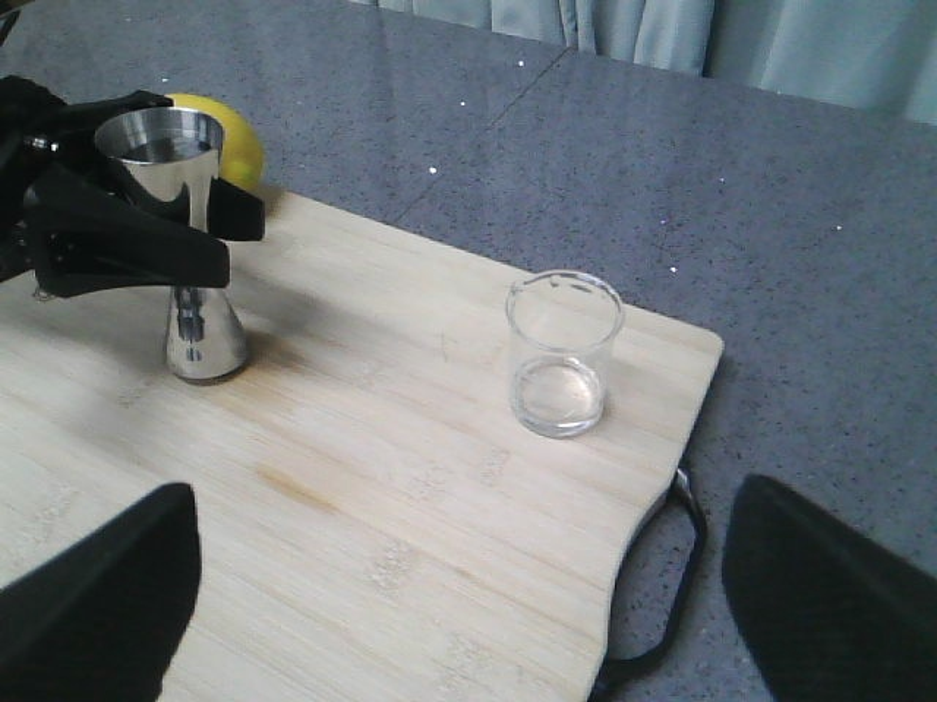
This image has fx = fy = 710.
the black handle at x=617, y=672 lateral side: right
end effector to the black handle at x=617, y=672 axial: 97 mm
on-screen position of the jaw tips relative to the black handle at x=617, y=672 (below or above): above
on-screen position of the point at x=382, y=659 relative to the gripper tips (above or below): below
